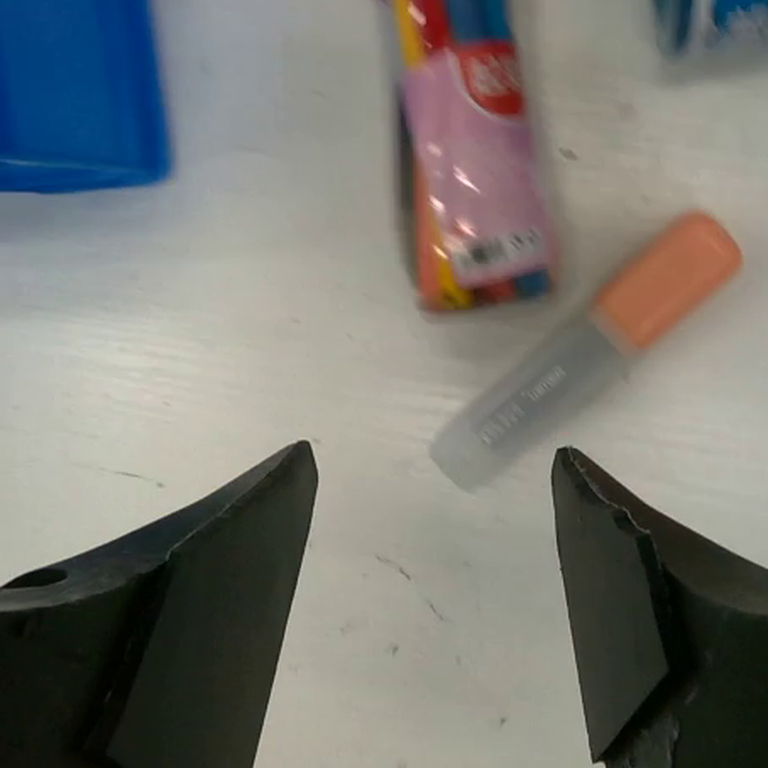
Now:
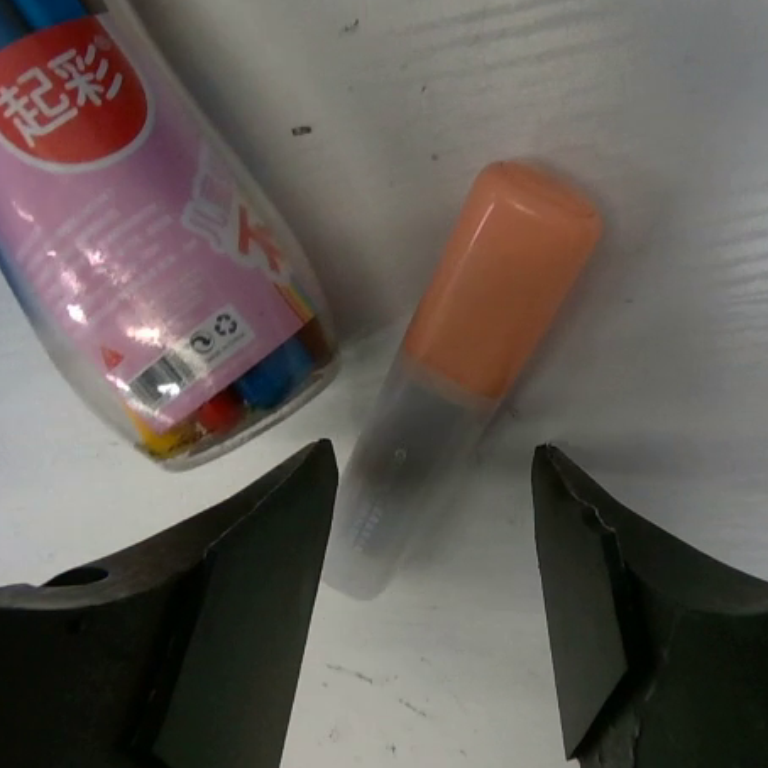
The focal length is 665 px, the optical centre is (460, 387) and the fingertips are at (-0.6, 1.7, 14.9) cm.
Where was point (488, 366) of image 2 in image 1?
[648, 326]
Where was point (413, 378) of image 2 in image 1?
[594, 322]
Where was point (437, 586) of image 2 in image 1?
[509, 499]
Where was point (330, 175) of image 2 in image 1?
[577, 186]
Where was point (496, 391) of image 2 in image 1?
[644, 344]
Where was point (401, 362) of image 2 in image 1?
[585, 311]
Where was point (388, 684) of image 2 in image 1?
[423, 582]
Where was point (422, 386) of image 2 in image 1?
[598, 328]
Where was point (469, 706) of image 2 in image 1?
[486, 615]
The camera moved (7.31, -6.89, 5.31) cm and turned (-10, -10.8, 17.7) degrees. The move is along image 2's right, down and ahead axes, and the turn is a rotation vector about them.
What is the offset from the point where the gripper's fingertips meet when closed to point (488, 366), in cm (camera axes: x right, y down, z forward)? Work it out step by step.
Match in image 1: (648, 326)
Lens distortion: small
Without the rotation = (648, 326) rotated by (10, 10.8, -17.7) degrees = (751, 116)
Disparity in x = 751 - 488 = 263 px
Pixels from centre = 751 - 460 = 291 px
Depth = (focal length × move right - pixels from centre × move ahead) / disparity = (665 × 7.31 - 291 × 5.31) / 263 = (4861.15 - 1545.21) / 263 = 3315.94 / 263 = 12.6 cm
Right of the camera = (x - centre x) × depth / focal length = (488 - 460) × 12.6 / 665 = 0.5 cm
Down from the camera = (y - centre y) × depth / focal length = (366 - 387) × 12.6 / 665 = -0.4 cm
Offset = (right, down, depth) - fingertips = (0.5, -0.4, 12.6) - (-0.6, 1.7, 14.9) = (1.1, -2.1, -2.3) cm
If I closed now, would that point be between the fingertips? no
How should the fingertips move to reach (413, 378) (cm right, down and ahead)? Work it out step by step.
Match in image 1: (594, 322)
Lens distortion: small
Without the rotation = (594, 322) rotated by (10, 10.8, -17.7) degrees = (689, 133)
Disparity in x = 689 - 413 = 276 px
Pixels from centre = 689 - 460 = 229 px
Depth = (focal length × move right - pixels from centre × move ahead) / disparity = (665 × 7.31 - 229 × 5.31) / 276 = (4861.15 - 1215.99) / 276 = 3645.16 / 276 = 13.2 cm
Right of the camera = (x - centre x) × depth / focal length = (413 - 460) × 13.2 / 665 = -0.9 cm
Down from the camera = (y - centre y) × depth / focal length = (378 - 387) × 13.2 / 665 = -0.2 cm
Offset = (right, down, depth) - fingertips = (-0.9, -0.2, 13.2) - (-0.6, 1.7, 14.9) = (-0.3, -1.9, -1.7) cm
If I closed now, would that point be between the fingertips? no
